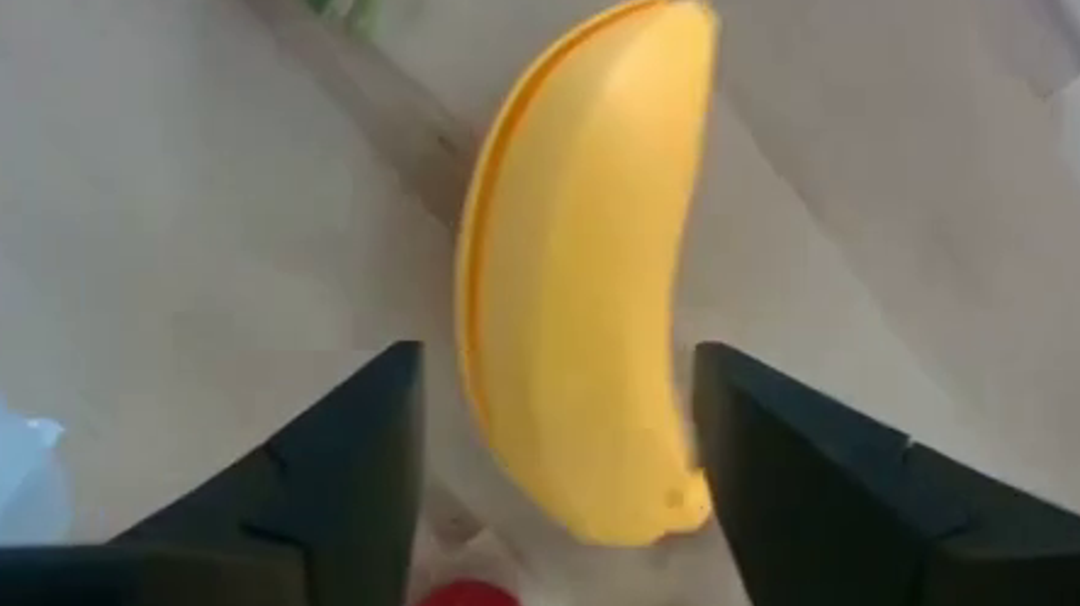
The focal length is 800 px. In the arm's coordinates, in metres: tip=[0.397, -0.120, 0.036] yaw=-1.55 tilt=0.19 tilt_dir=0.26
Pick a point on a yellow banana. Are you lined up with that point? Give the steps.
Yellow banana: at (587, 264)
Where the gripper would land: (577, 340)
Gap right in the picture ≈ 0.001 m
Gap up in the picture ≈ 0.012 m
Picture right, in the arm's axes = (cos(yaw), sin(yaw)) = (cos(-1.55), sin(-1.55)) = (0.021, -1.000)
Picture up, in the arm's axes = (-sin(yaw), cos(yaw)) = (1.000, 0.021)
Move = gap right * picture right + gap up * picture up = 0.001 * (0.021, -1.000) + 0.012 * (1.000, 0.021) = (0.012, -0.001) m
Target = tip + move = (0.397, -0.120) + (0.012, -0.001) = (0.409, -0.121) m
Distance to move = sqrt(0.012^2 + (-0.001)^2) = 0.012 m
Lined up (within 0.02 m)? 0.012 < 0.02, so yes
